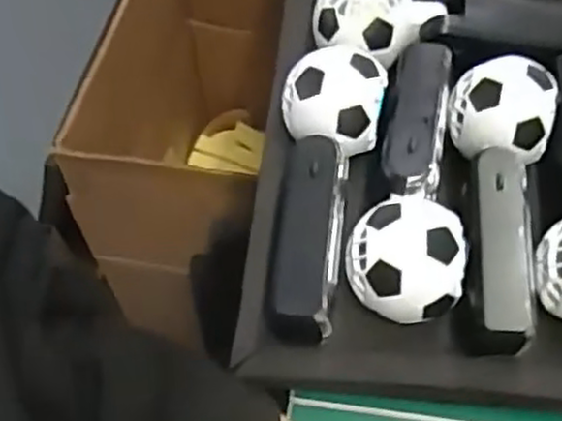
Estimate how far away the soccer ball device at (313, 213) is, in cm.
39.8
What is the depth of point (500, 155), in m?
0.37
